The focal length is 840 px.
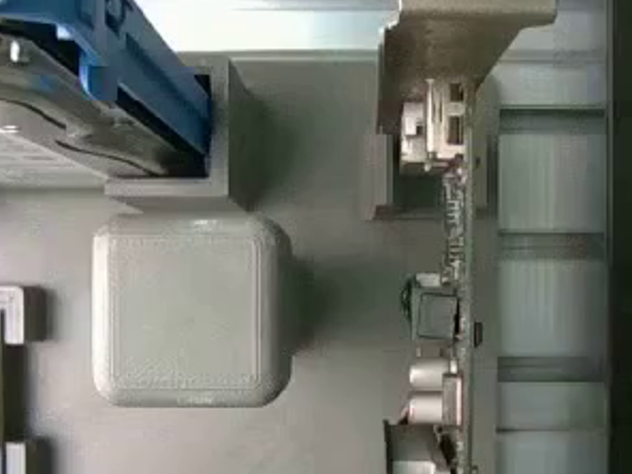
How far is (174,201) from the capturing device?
0.233m

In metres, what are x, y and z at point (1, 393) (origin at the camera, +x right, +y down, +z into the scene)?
(-0.093, 0.047, 0.253)

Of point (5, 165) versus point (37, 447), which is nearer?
point (5, 165)

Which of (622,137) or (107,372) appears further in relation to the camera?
(622,137)

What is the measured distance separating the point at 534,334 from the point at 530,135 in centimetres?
6.2

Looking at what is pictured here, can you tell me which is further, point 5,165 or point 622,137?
point 622,137

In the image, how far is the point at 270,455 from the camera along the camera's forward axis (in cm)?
25.5

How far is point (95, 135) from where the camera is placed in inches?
6.99

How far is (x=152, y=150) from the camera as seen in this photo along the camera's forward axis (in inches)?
7.88

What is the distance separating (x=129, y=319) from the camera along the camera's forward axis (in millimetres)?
123

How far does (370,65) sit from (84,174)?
0.091 meters

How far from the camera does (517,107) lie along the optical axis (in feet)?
0.856

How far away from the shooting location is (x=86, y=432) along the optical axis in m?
0.260

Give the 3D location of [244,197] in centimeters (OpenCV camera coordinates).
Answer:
(-2.0, -1.1, 24.0)

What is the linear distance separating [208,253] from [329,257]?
0.451 ft

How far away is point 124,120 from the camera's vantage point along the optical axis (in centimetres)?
16.7

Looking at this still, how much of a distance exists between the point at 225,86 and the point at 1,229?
9.4cm
